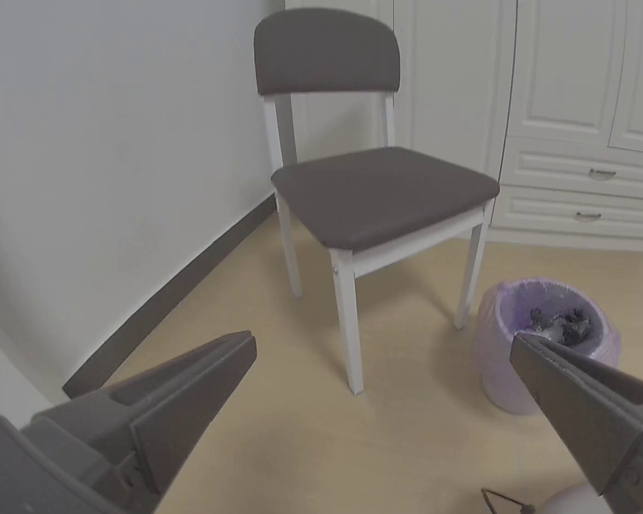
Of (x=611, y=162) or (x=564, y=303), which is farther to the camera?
(x=611, y=162)

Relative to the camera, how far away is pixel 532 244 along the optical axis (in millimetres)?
955

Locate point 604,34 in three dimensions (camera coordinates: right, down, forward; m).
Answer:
(0.860, -0.662, 0.413)

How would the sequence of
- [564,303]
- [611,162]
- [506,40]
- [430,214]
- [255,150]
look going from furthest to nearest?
[255,150]
[611,162]
[506,40]
[564,303]
[430,214]

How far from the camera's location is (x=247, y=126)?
1.102m

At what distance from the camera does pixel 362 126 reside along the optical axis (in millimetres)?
932

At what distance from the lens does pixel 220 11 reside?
30.16 inches

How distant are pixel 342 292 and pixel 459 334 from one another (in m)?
0.456

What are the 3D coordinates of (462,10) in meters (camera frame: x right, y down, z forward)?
(0.405, -0.742, 0.576)

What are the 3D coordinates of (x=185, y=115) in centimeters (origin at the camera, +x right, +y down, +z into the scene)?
(-45.4, -42.8, 81.0)

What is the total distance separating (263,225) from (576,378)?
1.337 meters

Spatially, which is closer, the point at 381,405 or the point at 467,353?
the point at 381,405

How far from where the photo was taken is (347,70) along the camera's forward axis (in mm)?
584

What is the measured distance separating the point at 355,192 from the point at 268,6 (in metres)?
1.136

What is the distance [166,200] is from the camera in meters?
0.833

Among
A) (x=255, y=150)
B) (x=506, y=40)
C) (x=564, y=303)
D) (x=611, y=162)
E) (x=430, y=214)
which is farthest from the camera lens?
(x=255, y=150)

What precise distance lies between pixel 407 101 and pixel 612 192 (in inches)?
33.83

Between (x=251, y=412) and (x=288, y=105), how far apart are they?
115.7 centimetres

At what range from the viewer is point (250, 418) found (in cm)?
61.7

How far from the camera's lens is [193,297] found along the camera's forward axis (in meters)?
0.964

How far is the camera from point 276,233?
126.3 cm

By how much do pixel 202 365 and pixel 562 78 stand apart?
1087 mm

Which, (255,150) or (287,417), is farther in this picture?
(255,150)
